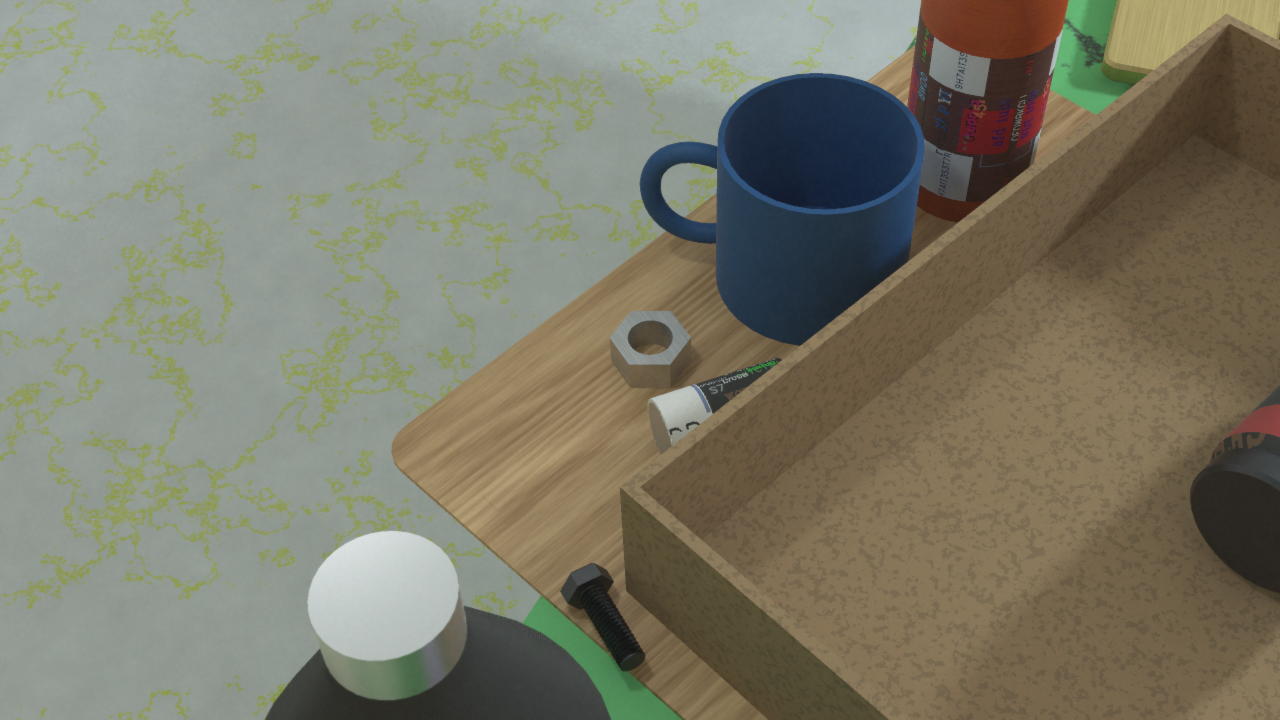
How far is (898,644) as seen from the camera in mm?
662

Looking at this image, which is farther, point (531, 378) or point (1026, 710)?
point (531, 378)

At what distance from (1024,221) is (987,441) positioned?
10.4cm

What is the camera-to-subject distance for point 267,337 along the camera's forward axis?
1.78 m

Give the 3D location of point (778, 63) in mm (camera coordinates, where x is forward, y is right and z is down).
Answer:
(2046, 172, -368)

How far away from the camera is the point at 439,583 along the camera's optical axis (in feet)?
1.08

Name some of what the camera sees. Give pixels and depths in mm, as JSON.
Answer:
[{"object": "nut", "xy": [646, 334], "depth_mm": 765}, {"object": "bolt", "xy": [603, 613], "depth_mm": 662}]

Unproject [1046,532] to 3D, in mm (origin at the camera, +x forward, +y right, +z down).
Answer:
(695, 171, 73)

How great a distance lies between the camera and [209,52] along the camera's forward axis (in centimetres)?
208.9

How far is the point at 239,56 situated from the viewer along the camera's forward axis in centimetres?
208.2

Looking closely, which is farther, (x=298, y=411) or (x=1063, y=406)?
(x=298, y=411)

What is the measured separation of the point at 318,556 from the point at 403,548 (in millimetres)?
1301

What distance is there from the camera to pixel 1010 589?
67.7cm

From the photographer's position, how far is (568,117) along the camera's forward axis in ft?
6.54

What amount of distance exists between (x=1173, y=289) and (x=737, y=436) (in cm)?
25.1

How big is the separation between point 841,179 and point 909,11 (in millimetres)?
1372

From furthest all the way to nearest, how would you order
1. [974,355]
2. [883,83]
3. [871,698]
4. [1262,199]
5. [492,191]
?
[492,191] > [883,83] > [1262,199] > [974,355] > [871,698]

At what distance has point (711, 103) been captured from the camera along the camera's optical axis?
2002 millimetres
